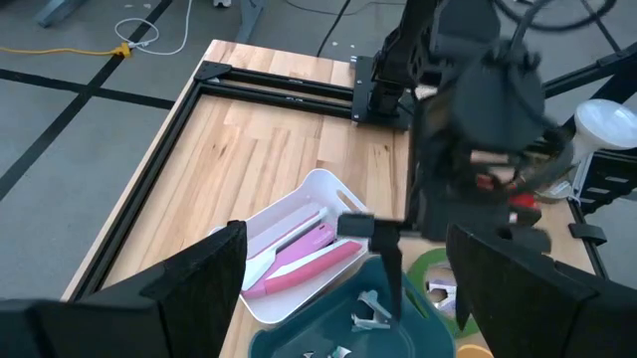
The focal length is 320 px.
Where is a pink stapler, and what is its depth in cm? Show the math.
Pixel: (306, 258)
Edge pixels: (288, 246), (307, 279)
Span in pixels = sqrt((307 - 288)^2 + (279 - 246)^2) = 38 px
Physical span ≈ 5.1 cm
Depth = focal length * physical span / span in pixels = 320 * 5.1 / 38 = 42.9 cm
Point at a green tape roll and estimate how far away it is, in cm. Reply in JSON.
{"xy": [434, 257], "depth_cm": 47.7}
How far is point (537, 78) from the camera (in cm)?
22.5
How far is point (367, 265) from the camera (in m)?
0.405
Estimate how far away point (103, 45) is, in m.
2.020
